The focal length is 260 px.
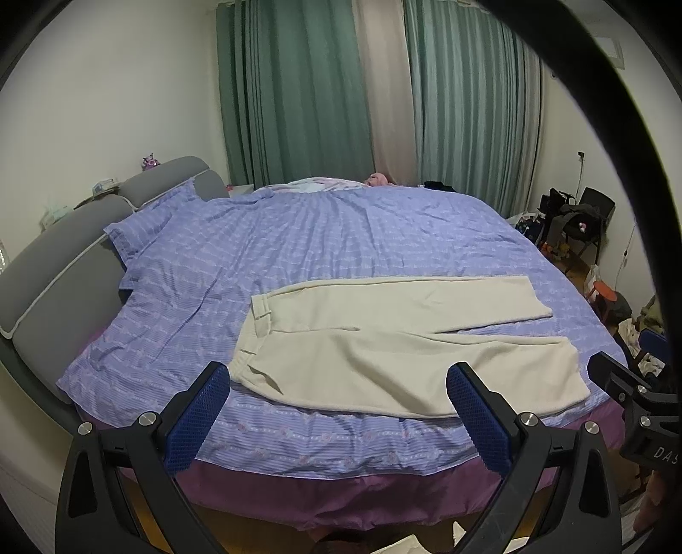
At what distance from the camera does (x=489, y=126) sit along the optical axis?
195.0 cm

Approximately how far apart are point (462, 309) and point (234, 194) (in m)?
2.164

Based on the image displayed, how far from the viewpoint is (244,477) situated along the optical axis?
1.346ft

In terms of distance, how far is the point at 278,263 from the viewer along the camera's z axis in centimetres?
93.5

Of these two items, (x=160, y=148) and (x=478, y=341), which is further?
(x=160, y=148)

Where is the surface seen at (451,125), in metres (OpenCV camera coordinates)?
(1.110, -1.598, 2.027)

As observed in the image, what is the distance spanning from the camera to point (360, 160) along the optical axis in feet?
7.667

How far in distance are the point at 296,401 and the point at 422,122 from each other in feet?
8.334

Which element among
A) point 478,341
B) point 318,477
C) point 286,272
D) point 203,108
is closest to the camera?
point 318,477

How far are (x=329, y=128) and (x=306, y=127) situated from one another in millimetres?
215

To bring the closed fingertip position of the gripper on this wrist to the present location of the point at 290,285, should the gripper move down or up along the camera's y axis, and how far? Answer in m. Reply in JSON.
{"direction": "up", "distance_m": 0.046}

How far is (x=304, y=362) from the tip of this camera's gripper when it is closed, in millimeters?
485

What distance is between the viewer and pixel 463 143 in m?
2.110

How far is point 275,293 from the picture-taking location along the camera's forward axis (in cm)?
77.9

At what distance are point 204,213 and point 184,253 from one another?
337mm

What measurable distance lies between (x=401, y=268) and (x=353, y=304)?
0.830ft

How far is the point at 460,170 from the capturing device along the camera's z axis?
89.85 inches

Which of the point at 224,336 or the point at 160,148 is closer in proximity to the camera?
the point at 224,336

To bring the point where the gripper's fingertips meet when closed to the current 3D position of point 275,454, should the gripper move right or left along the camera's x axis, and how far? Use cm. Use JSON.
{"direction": "left", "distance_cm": 11.9}

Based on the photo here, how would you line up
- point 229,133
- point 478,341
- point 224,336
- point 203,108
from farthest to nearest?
point 229,133 → point 203,108 → point 224,336 → point 478,341

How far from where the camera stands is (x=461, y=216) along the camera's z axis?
1314mm

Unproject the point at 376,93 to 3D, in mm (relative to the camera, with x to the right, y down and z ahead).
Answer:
(354, -1796, 1898)

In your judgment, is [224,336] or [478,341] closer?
[478,341]

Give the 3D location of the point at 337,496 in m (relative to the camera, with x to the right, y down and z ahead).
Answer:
(0.000, 0.430, 0.420)

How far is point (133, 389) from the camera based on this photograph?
0.497 meters

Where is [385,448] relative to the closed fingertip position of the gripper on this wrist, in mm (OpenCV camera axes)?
(92, 267, 297)

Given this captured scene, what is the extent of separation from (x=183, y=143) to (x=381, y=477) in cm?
241.9
